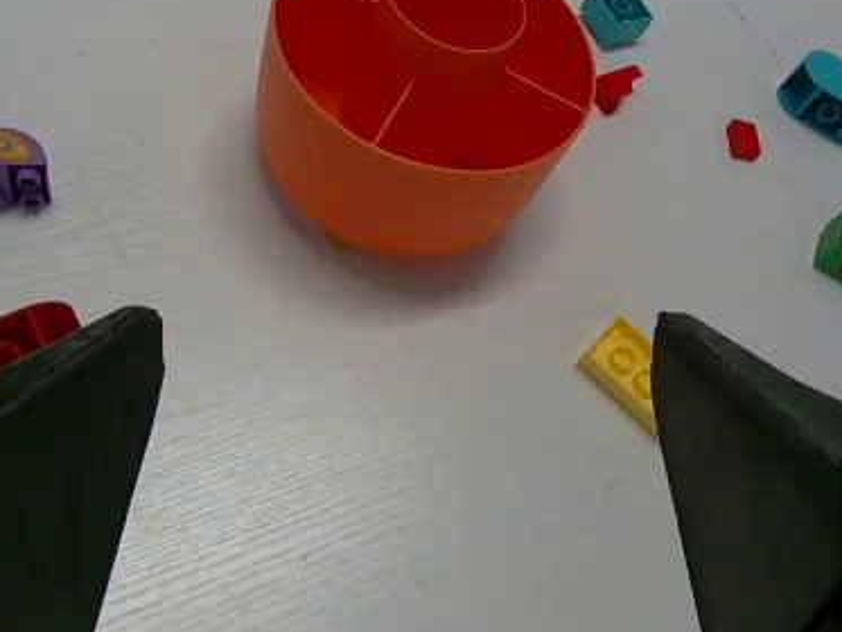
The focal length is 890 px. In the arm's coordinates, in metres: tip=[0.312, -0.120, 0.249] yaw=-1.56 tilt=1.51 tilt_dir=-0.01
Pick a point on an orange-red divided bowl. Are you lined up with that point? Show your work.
Orange-red divided bowl: at (430, 71)
Where the gripper would land if lowered straight down: (238, 617)
Gap right in the picture ≈ 0.040 m
Gap up in the picture ≈ 0.192 m
Picture right, in the arm's axes = (cos(yaw), sin(yaw)) = (cos(-1.56), sin(-1.56)) = (0.011, -1.000)
Picture up, in the arm's axes = (-sin(yaw), cos(yaw)) = (1.000, 0.011)
Move = gap right × picture right + gap up × picture up = 0.040 × (0.011, -1.000) + 0.192 × (1.000, 0.011) = (0.192, -0.038) m
Goal = tip + move = (0.312, -0.120) + (0.192, -0.038) = (0.504, -0.158) m
Length of the move = √(0.192² + (-0.038)²) = 0.196 m
Lined up (within 0.02 m)? 0.196 ≥ 0.02, so no
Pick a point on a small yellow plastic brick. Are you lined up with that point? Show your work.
Small yellow plastic brick: at (619, 360)
Where the gripper would land if lowered straight down: (238, 617)
Gap right in the picture ≈ 0.168 m
Gap up in the picture ≈ 0.128 m
Picture right, in the arm's axes = (cos(yaw), sin(yaw)) = (cos(-1.56), sin(-1.56)) = (0.011, -1.000)
Picture up, in the arm's axes = (-sin(yaw), cos(yaw)) = (1.000, 0.011)
Move = gap right × picture right + gap up × picture up = 0.168 × (0.011, -1.000) + 0.128 × (1.000, 0.011) = (0.130, -0.167) m
Goal = tip + move = (0.312, -0.120) + (0.130, -0.167) = (0.442, -0.287) m
Length of the move = √(0.130² + (-0.167)²) = 0.212 m
Lined up (within 0.02 m)? 0.212 ≥ 0.02, so no
